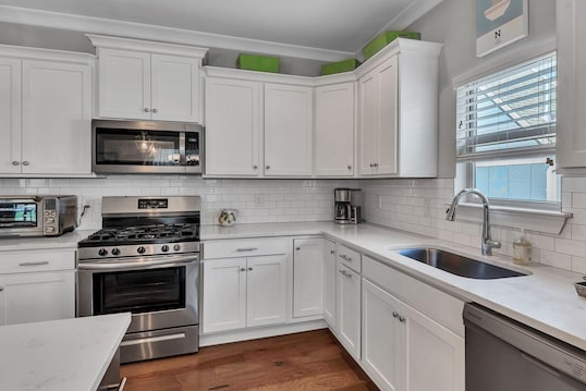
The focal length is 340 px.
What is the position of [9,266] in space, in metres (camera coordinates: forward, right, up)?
(2.48, -1.94, -0.48)

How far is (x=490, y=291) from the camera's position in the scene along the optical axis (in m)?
1.30

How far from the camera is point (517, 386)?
1128mm

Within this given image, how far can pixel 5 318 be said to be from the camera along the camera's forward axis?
8.20ft

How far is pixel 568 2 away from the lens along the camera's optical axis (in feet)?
4.02

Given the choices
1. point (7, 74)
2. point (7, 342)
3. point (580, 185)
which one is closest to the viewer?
point (7, 342)

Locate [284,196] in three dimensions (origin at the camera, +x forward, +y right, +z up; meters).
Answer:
(3.61, -0.08, -0.01)

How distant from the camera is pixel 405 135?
240 centimetres

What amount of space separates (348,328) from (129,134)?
2.33 metres

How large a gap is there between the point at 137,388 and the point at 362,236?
185 centimetres

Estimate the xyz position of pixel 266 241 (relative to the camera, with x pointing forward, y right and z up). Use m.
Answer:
(2.94, -0.22, -0.39)

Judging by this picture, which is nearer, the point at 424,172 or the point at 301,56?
the point at 424,172

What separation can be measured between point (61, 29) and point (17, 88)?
683 millimetres

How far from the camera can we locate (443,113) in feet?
7.83

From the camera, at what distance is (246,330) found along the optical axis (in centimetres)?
300

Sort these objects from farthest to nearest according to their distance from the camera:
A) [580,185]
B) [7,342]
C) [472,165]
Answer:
1. [472,165]
2. [580,185]
3. [7,342]

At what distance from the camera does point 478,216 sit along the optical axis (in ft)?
6.88

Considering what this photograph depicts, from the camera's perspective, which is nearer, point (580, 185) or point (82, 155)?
point (580, 185)

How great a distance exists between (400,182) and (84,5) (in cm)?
296

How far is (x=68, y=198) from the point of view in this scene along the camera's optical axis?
2.86m

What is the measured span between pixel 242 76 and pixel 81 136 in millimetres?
1419

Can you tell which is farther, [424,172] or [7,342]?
[424,172]

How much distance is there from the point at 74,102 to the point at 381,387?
3.07 m
